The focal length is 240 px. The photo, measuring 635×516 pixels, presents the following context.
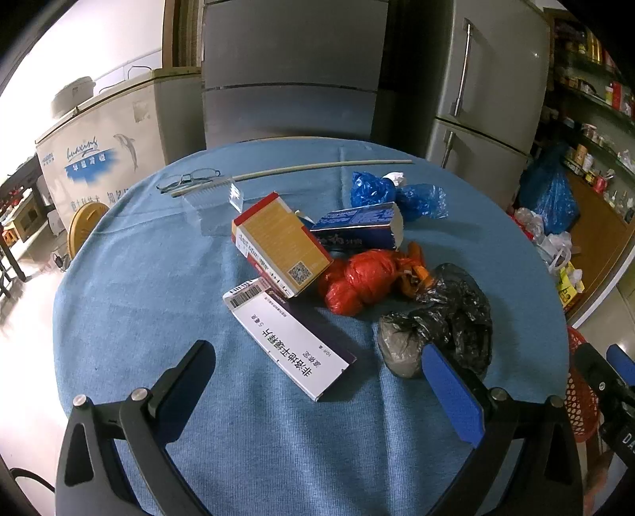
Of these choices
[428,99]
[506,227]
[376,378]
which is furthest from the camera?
[428,99]

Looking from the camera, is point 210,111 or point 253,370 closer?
point 253,370

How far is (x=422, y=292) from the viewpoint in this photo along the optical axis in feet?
0.697

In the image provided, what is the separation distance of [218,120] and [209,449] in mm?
860

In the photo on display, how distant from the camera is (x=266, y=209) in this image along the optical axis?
199 mm

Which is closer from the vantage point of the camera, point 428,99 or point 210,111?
point 210,111

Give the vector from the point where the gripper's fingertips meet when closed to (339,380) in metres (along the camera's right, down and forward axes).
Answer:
(0.018, 0.052, 0.050)

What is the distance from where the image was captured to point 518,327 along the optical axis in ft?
0.714

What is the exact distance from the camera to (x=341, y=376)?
183 millimetres

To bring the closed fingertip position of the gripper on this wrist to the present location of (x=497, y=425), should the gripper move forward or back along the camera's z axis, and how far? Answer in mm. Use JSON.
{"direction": "back", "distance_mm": 84}

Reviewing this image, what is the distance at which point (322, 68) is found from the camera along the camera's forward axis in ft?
1.763

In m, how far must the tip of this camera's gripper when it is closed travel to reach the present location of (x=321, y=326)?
0.086

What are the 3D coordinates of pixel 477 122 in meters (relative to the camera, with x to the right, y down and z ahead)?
(0.587, -0.549, 0.624)

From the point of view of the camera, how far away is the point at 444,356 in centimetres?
8.8

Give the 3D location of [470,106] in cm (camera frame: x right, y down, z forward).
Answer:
(54.5, -58.5, 58.6)

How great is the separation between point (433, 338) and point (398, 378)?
1.79 inches

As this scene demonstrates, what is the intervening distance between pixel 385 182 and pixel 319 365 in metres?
0.250

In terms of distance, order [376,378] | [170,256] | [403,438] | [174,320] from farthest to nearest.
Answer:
[170,256] → [174,320] → [376,378] → [403,438]

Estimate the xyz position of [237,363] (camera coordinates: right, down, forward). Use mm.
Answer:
(-66, 76, 185)

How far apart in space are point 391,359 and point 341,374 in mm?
42

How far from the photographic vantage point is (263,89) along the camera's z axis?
58.6 cm

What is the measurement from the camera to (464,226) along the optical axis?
1.187 ft

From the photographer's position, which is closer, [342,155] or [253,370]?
[253,370]

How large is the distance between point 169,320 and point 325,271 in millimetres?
159

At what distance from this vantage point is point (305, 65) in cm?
53.1

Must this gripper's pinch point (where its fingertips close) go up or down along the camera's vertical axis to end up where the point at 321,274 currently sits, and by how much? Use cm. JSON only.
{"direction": "up", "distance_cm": 3.2}

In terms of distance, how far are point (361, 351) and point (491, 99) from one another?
3.215ft
